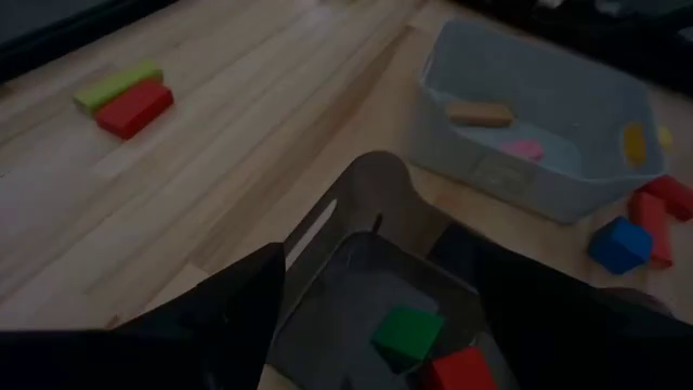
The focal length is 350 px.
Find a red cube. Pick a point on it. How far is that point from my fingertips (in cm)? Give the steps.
Where the fingertips would meet: pixel (381, 259), depth ≈ 11.0 cm
Red cube: pixel (458, 372), depth ≈ 19.4 cm
Ahead = object depth - fingertip depth = 19.4 - 11.0 = 8.4 cm
Right of the fingertips ≈ 5.1 cm
Down from the fingertips ≈ 7.8 cm
Total distance = √(ahead² + right² + down²) = √(8.4² + 5.1² + 7.8²) = 12.5 cm
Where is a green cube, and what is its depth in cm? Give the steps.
Position in the image: (403, 340)
Edges: (389, 362), (419, 311)
Span in the image = √((419 - 389)² + (362 - 311)²) = 59 px
True span ≈ 3.8 cm
Distance = focal length · true span / span in the image = 350 · 3.8 / 59 = 22.5 cm
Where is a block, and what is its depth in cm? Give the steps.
Position in the image: (123, 117)
Edges: (107, 129), (165, 88)
Span in the image = √((165 - 107)² + (129 - 88)²) = 71 px
True span ≈ 6.2 cm
Distance = focal length · true span / span in the image = 350 · 6.2 / 71 = 30.6 cm
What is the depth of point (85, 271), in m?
0.230
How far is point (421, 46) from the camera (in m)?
0.456
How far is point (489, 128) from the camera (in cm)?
37.0
